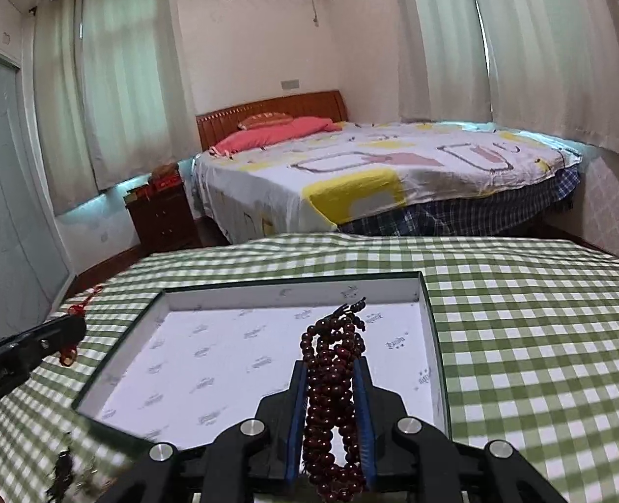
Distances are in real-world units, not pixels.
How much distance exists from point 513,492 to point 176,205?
2284 millimetres

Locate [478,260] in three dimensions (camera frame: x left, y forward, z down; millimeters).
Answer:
(-217, 346, 6)

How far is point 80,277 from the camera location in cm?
205.0

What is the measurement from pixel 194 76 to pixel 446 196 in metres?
2.36

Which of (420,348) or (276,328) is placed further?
(276,328)

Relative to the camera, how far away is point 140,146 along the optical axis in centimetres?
203.0

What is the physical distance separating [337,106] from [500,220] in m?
2.32

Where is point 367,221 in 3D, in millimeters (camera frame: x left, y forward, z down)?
(-116, 600, -61)

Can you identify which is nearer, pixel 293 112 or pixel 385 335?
pixel 385 335

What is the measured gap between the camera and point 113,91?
1750 mm

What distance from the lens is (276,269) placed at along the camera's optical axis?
1.401 ft

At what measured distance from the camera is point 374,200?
59.5cm

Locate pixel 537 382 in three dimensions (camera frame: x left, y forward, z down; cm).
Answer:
(-18.7, 17.6, 10.0)

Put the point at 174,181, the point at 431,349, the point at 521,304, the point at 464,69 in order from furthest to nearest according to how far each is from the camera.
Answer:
the point at 174,181 → the point at 464,69 → the point at 521,304 → the point at 431,349

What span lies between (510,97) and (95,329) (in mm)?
1882

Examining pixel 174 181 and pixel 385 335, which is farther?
pixel 174 181

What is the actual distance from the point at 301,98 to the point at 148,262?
2.40 metres

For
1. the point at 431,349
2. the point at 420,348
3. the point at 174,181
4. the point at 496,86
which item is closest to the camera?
the point at 431,349

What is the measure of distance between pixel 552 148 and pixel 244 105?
2.26m

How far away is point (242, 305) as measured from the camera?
13.92 inches

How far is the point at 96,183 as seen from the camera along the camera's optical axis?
1892mm

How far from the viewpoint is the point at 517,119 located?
1.21 metres

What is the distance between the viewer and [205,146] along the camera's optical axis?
227.9 centimetres
